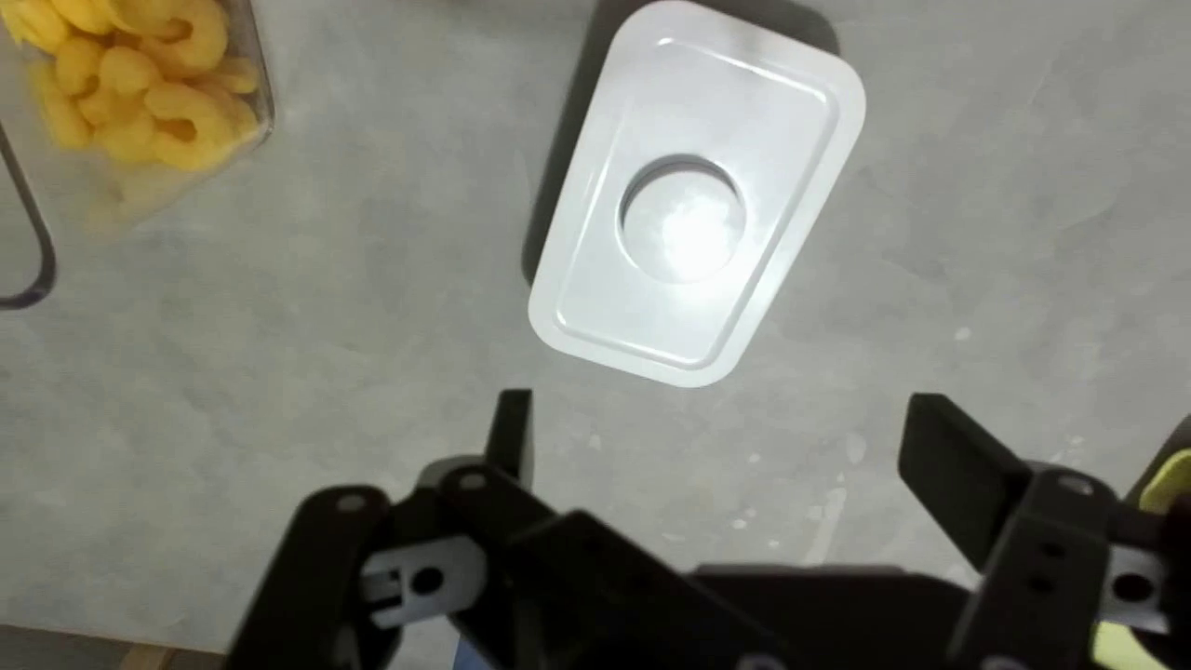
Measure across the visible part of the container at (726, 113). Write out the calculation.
Physical size ≈ 11.7 cm
Edge pixels: (572, 158), (804, 239)
Apparent size = √((804 − 572)² + (239 − 158)²) = 246 px
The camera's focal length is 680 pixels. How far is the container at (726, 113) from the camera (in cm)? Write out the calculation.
Distance = focal length × physical size ÷ apparent size = 680 × 11.7 ÷ 246 = 32.3 cm
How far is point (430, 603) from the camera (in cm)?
11.5
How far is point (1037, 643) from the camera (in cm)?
7.3
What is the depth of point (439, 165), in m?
0.319
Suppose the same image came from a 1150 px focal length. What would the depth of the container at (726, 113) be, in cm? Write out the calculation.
Distance = focal length × physical size ÷ apparent size = 1150 × 11.7 ÷ 246 = 54.7 cm
